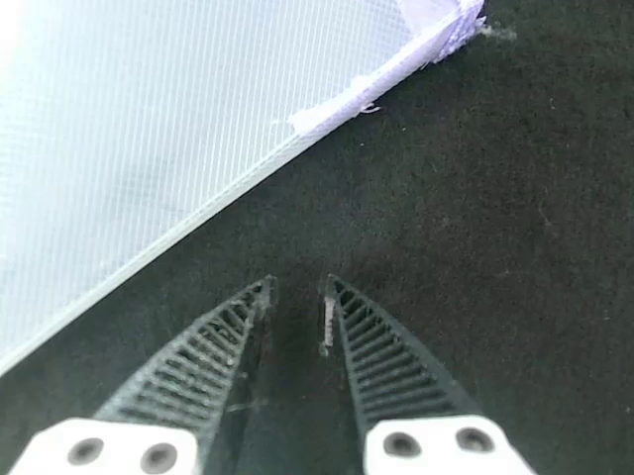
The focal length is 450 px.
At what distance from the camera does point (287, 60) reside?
15.9cm

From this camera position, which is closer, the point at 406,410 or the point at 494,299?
the point at 406,410

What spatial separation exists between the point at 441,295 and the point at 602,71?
0.098 meters

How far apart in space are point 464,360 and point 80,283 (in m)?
0.139

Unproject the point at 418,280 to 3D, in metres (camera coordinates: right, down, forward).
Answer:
(0.038, 0.016, 0.158)

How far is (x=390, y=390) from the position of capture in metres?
0.092

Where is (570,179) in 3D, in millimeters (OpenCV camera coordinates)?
(90, -19, 157)

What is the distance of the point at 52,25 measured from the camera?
0.515 ft

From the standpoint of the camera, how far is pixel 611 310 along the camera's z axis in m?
0.155

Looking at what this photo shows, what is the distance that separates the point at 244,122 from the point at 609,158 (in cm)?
12.9

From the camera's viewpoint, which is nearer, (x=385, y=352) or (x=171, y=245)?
(x=385, y=352)

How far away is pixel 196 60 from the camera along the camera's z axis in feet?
0.521

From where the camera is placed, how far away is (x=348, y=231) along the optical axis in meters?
0.160

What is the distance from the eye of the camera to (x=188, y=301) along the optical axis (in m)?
0.161

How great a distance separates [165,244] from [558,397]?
0.479 feet

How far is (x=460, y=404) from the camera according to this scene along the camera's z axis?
89mm

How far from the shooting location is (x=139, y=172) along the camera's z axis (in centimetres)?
16.1

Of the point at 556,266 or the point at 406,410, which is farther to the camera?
the point at 556,266

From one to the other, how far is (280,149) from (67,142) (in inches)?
3.00

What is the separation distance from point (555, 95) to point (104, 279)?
17.3 cm

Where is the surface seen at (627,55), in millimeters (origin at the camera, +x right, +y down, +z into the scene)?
(113, -63, 159)
